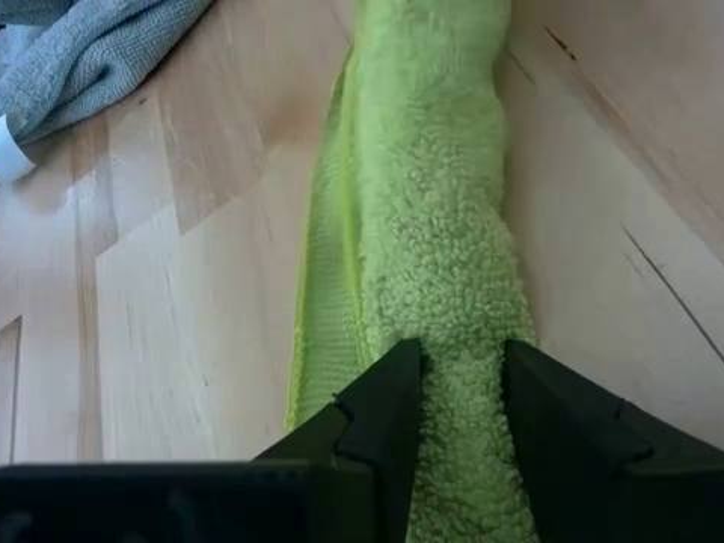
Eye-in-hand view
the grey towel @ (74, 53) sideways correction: 5.7 inches left
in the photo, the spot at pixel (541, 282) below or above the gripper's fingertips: above
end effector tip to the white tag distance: 8.2 inches
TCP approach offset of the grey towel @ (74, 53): 4.3 inches
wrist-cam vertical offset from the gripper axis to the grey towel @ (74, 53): 2.9 inches up
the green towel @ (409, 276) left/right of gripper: left
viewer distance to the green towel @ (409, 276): 4.0 inches
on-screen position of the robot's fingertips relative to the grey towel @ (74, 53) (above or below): below
